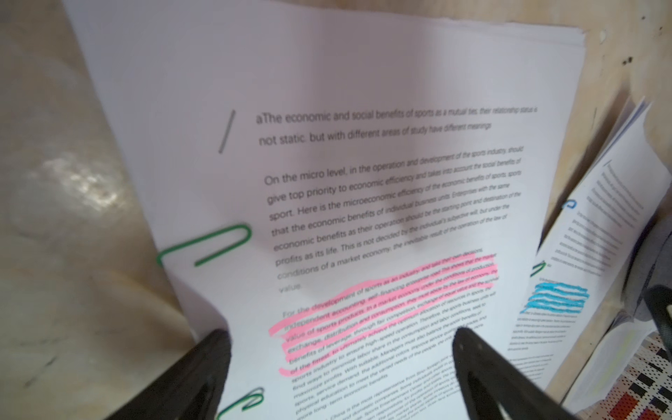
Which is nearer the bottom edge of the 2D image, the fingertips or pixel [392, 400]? pixel [392, 400]
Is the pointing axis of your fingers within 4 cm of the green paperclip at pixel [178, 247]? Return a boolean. false
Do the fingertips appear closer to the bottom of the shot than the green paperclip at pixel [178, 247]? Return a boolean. true
